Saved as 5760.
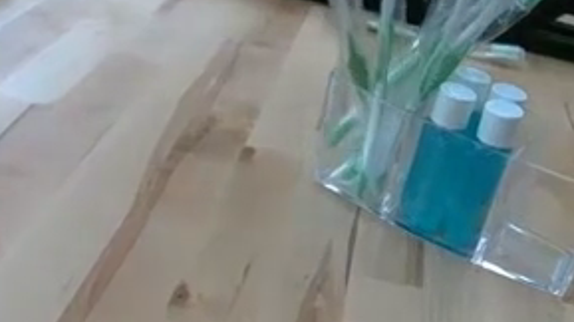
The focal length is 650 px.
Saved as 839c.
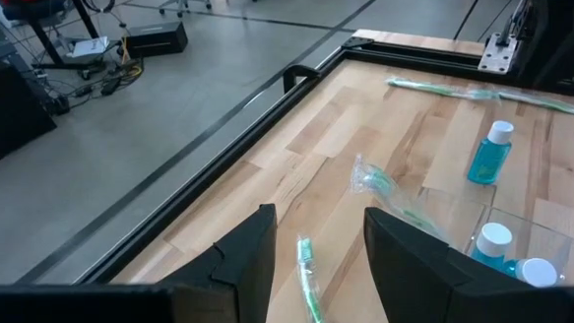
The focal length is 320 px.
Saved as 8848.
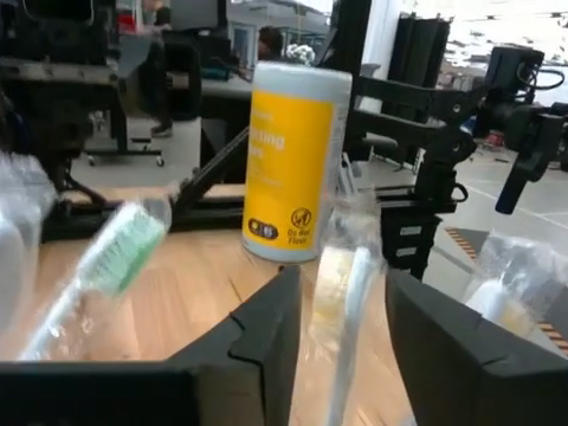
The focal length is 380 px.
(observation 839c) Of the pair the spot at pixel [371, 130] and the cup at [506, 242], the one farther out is the spot at pixel [371, 130].
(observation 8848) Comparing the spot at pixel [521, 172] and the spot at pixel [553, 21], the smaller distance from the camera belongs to the spot at pixel [521, 172].
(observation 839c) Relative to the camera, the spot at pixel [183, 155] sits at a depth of 191.7 cm.
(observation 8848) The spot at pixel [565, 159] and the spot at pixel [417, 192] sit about 23.4 cm from each other.
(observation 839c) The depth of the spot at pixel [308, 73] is 65.4 cm.
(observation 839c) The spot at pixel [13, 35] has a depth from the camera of 291.2 cm.
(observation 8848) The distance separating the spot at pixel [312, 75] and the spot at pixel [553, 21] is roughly 557.9 cm.
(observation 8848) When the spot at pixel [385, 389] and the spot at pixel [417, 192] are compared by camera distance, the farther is the spot at pixel [417, 192].
